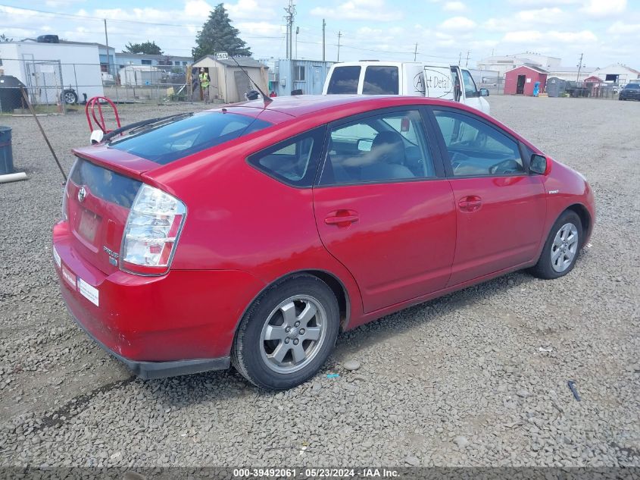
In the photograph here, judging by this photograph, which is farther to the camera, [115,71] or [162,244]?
[115,71]

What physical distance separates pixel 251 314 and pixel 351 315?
30.3 inches

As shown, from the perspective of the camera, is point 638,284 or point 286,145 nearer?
point 286,145

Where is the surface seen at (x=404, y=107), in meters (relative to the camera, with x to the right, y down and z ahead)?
(0.59, -0.92, 3.74)

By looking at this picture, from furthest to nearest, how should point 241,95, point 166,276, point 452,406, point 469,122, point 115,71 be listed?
point 115,71, point 241,95, point 469,122, point 452,406, point 166,276

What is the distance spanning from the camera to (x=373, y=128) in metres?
3.59

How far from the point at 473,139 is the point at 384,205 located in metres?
1.30

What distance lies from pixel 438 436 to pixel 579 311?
7.11ft

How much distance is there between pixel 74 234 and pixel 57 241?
11.9 inches

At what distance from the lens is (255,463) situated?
267cm

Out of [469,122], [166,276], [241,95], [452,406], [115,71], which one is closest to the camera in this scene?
[166,276]

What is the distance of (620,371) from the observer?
3484mm

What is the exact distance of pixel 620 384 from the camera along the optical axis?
11.0ft

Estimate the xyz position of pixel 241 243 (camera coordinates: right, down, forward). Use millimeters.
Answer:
(-411, 20, 2803)

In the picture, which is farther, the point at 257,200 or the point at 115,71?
the point at 115,71

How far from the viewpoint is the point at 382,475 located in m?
2.61

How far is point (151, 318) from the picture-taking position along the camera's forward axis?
267 centimetres

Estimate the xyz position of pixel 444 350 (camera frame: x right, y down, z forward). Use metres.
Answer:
(0.87, 0.77, 3.74)

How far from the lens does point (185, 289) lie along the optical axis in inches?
106

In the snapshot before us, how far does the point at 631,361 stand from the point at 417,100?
2.30m

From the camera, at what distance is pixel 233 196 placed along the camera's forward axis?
112 inches

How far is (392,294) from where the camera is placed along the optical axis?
3.63 metres

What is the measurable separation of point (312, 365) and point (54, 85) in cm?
2669
